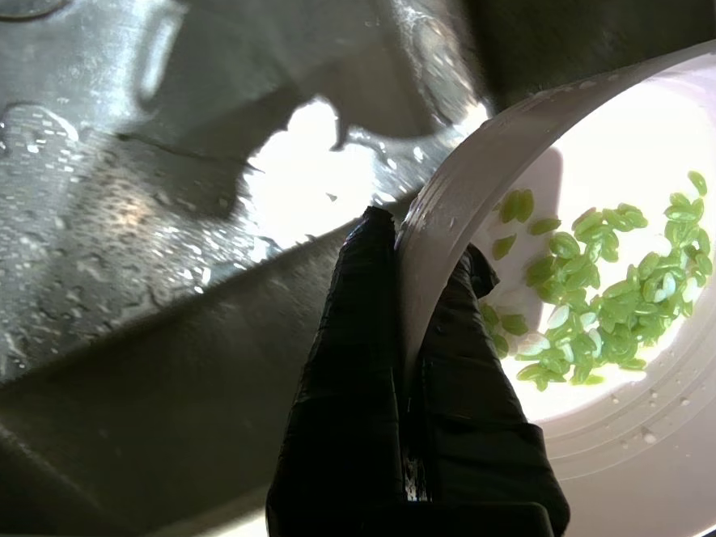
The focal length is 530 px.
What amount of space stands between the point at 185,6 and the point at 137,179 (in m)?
0.12

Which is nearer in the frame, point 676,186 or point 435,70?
point 676,186

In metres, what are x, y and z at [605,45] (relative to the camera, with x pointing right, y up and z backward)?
(0.104, 0.094, -0.226)

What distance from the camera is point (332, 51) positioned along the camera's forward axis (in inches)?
14.14

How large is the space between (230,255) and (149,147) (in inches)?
3.86

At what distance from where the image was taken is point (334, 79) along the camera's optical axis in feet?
1.20

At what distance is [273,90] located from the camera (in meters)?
0.36

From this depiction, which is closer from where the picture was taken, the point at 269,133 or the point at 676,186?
the point at 676,186

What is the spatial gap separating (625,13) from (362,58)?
19.3 cm

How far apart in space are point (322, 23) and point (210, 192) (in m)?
0.14

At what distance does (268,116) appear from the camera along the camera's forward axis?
1.218ft

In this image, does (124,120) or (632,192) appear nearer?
(632,192)

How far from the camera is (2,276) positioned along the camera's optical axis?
38.2 centimetres

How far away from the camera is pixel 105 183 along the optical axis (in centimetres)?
37.0

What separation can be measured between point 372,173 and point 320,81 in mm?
76

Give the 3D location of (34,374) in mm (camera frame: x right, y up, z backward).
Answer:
(-258, -84, -409)

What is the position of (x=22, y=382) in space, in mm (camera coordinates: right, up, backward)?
(-268, -91, -409)

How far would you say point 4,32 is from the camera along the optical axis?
0.32m

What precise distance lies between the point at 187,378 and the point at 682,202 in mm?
333

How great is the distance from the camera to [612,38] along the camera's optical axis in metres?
0.22

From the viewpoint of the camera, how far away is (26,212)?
365mm
